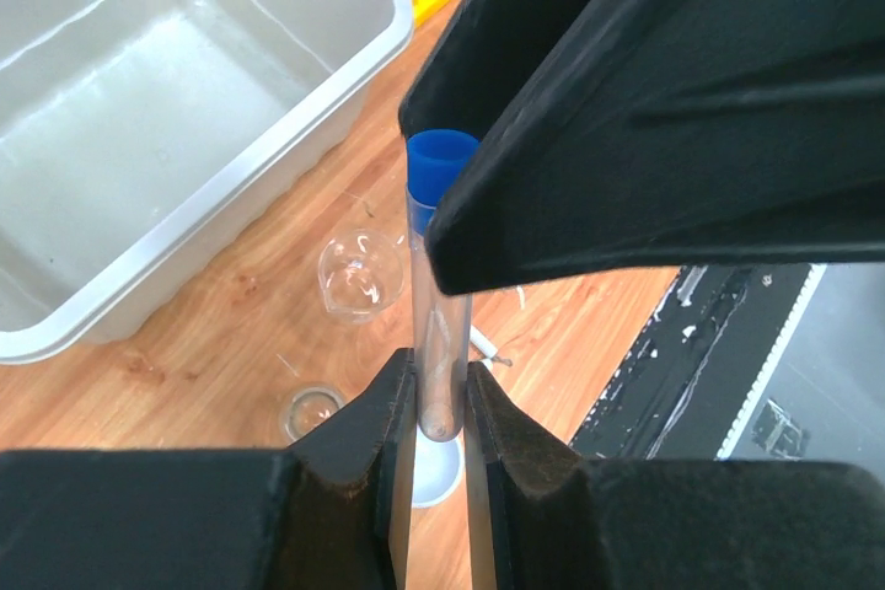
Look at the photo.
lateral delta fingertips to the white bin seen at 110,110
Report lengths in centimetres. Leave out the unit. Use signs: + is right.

-25.3

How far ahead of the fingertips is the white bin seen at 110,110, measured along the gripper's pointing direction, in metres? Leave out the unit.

0.273

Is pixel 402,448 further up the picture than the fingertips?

no

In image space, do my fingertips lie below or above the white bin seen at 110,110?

below

